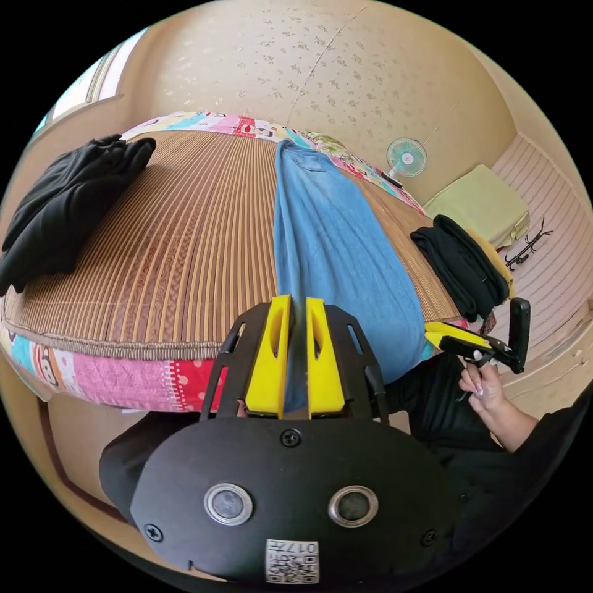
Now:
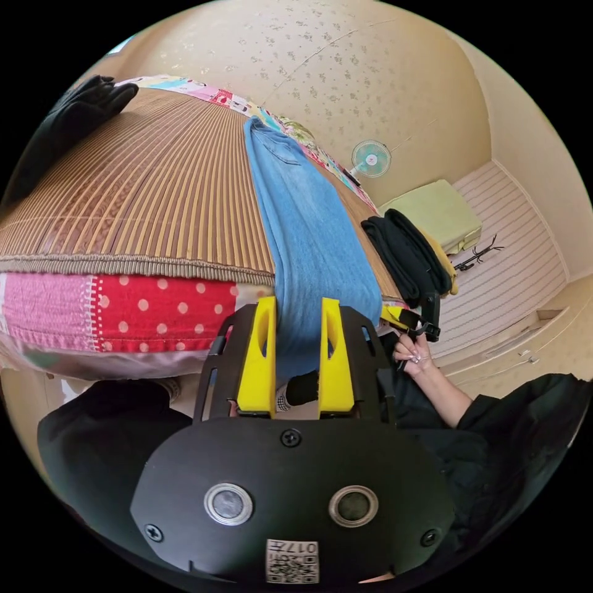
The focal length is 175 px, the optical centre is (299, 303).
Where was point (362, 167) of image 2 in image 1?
[400, 167]
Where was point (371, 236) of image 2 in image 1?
[423, 249]
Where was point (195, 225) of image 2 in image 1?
[251, 299]
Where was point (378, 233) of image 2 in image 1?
[430, 245]
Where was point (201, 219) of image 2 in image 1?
[255, 291]
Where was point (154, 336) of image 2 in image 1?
hidden
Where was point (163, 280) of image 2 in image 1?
hidden
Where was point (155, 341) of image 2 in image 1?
hidden
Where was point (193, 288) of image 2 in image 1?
hidden
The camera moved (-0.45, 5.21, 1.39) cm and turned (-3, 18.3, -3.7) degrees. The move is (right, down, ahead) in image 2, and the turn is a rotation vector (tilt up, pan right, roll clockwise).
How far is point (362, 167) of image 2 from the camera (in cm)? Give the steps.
Match in image 1: (400, 167)
Lens distortion: too large to triangulate
Estimated depth: about 118.6 cm
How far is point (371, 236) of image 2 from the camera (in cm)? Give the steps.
Match in image 1: (423, 249)
Lens distortion: too large to triangulate
Estimated depth: about 57.7 cm
